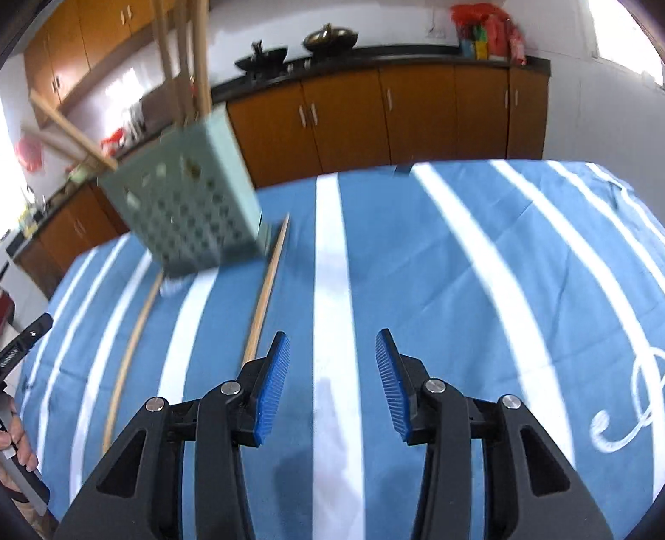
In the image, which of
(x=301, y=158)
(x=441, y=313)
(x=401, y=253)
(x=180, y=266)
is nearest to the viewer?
(x=441, y=313)

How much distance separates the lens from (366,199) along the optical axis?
0.292 m

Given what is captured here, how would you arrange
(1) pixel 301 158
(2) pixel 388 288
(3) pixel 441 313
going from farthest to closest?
(1) pixel 301 158 > (2) pixel 388 288 > (3) pixel 441 313

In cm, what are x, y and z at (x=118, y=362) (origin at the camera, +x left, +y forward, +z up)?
(21.9, 18.9, -9.4)

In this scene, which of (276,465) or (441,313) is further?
(441,313)

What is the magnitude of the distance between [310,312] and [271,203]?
186mm

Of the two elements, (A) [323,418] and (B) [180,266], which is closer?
(A) [323,418]

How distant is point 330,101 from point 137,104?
148.3 centimetres

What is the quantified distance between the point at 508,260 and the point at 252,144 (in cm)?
132.3

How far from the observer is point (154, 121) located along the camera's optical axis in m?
1.363

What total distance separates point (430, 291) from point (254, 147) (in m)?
1.310

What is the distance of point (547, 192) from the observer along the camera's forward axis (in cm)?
25.1

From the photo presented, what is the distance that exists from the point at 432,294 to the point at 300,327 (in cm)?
10.1

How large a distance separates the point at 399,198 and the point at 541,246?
0.165 metres

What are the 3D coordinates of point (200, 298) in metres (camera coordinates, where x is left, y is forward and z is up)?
(0.128, 0.230, -0.027)

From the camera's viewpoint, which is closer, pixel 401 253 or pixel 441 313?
pixel 441 313

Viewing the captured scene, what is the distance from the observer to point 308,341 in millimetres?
178

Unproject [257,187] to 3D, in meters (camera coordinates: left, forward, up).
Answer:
(0.423, 1.382, 0.466)

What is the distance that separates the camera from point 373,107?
3.674 ft

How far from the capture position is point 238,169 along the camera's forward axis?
210 mm

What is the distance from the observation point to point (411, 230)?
0.784 ft

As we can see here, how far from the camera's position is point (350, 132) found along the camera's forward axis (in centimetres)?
121.2

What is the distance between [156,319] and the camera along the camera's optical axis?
0.221m
